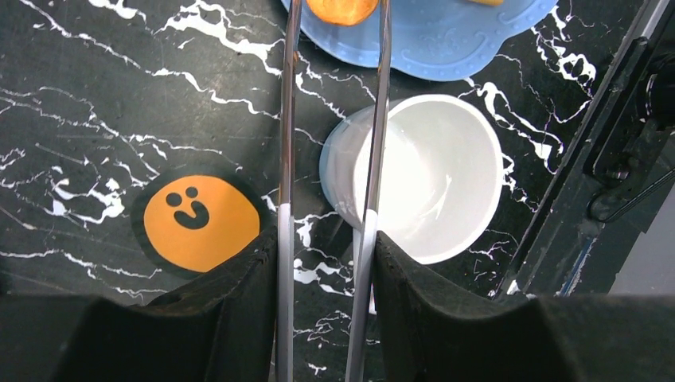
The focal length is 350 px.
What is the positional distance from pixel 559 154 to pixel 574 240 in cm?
8.9

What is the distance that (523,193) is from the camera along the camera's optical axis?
11.97 inches

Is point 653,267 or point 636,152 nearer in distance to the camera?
point 636,152

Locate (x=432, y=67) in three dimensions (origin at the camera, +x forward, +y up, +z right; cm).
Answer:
(24.3, 9.0, 7.2)

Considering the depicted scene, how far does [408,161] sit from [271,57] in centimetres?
11.9

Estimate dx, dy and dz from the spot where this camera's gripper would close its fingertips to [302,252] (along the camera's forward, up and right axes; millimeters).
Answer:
(109, -26, -19)

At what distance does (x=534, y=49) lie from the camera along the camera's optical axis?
282mm

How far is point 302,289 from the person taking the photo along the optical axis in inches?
10.37

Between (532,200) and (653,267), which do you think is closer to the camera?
(532,200)

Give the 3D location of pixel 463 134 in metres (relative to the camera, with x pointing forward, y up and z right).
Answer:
(0.193, 0.033, 0.074)

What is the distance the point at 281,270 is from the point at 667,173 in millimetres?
424

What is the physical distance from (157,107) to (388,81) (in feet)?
0.50

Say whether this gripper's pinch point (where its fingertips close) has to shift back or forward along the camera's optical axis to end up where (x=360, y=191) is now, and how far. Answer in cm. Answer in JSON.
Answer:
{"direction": "forward", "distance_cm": 1.9}

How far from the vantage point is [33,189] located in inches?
8.10

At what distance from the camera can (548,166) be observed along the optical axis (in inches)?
12.07

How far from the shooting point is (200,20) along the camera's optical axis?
21.4cm

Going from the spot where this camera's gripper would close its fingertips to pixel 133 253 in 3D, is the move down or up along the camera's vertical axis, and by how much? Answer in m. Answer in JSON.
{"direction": "down", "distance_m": 0.022}

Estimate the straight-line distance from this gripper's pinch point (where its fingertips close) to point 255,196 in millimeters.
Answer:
106

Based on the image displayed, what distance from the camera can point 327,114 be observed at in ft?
0.81

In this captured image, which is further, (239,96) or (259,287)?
(239,96)

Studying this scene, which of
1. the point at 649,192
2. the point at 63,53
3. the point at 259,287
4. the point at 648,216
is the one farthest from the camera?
the point at 648,216

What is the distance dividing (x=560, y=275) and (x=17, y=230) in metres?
0.44

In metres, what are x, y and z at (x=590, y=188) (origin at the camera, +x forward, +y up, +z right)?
(0.326, 0.006, 0.248)

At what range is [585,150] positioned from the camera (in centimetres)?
31.5

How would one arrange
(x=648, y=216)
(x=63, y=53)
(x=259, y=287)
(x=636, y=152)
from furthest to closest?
(x=648, y=216) → (x=636, y=152) → (x=63, y=53) → (x=259, y=287)

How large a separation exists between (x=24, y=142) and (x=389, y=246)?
8.79 inches

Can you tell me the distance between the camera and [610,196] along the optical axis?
1.077 feet
